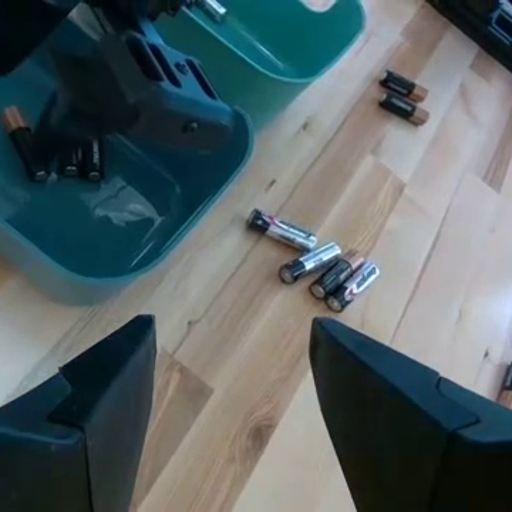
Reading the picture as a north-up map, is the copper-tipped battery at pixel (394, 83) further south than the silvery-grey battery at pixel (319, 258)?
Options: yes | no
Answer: no
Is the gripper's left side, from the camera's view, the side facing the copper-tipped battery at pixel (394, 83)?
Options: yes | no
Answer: no
